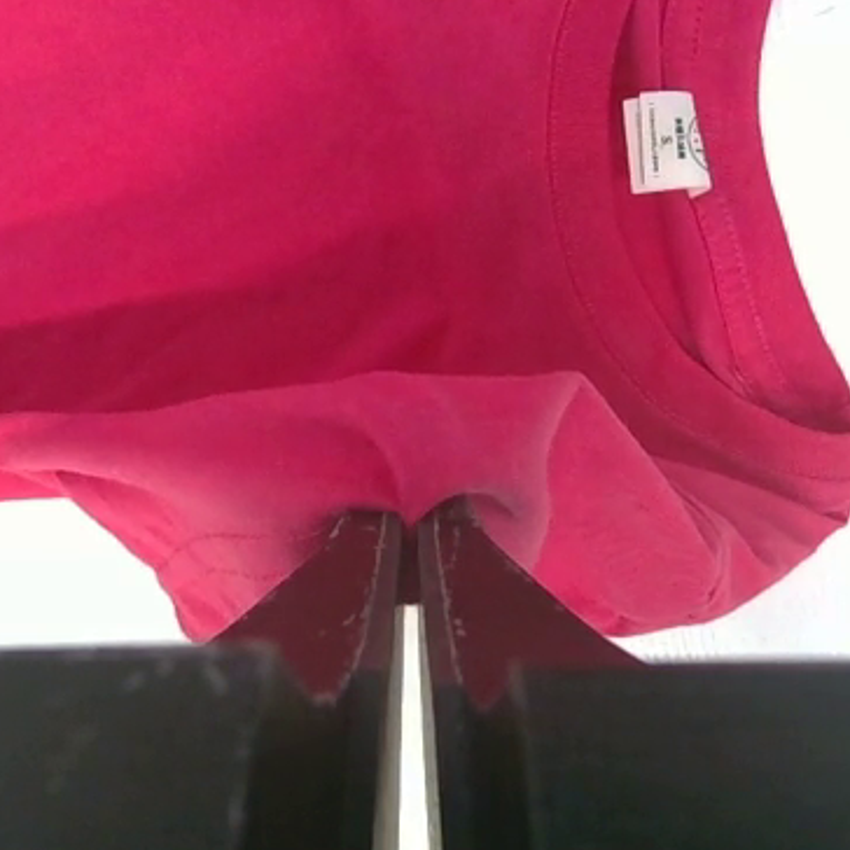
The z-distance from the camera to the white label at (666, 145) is 23.8 cm.
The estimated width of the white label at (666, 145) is 2.0 cm.
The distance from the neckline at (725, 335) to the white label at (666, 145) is 6.3 cm.
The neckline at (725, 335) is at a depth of 26.9 cm.
